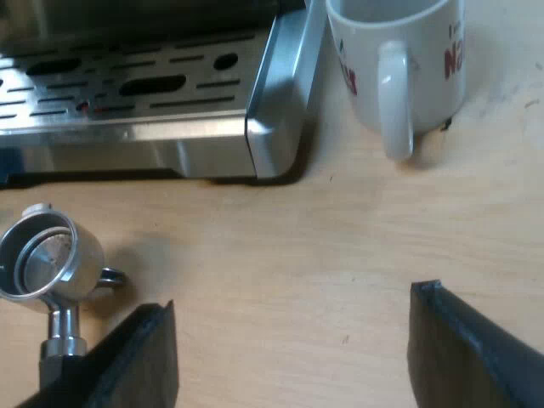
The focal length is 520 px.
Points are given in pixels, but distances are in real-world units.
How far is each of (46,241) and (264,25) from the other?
8.59 inches

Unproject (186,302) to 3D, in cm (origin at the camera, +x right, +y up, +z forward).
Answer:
(-6.1, -5.8, 34.2)

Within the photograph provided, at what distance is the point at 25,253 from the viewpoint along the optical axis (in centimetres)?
33.7

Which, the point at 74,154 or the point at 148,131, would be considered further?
the point at 74,154

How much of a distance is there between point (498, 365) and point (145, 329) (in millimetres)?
62

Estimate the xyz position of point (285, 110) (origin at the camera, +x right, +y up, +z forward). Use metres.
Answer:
(0.004, 0.069, 0.347)

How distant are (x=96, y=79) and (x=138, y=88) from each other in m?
0.039

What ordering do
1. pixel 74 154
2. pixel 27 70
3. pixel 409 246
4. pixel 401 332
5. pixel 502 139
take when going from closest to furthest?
pixel 401 332 → pixel 409 246 → pixel 502 139 → pixel 74 154 → pixel 27 70

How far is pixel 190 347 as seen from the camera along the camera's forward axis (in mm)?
322

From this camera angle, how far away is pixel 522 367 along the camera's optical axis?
79mm

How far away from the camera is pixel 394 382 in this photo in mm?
276

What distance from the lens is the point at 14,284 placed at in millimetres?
325

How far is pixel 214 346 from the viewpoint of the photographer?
318mm

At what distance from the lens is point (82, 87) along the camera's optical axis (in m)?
0.415

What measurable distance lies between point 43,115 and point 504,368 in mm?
406

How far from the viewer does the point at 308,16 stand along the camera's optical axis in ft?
1.295

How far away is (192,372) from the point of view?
312 millimetres

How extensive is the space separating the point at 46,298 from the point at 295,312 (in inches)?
5.79

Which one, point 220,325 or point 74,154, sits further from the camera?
point 74,154

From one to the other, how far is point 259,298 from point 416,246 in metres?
0.102

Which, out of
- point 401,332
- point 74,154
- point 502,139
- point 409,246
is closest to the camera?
point 401,332

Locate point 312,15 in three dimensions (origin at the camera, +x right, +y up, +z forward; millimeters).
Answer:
(25, 151, 398)
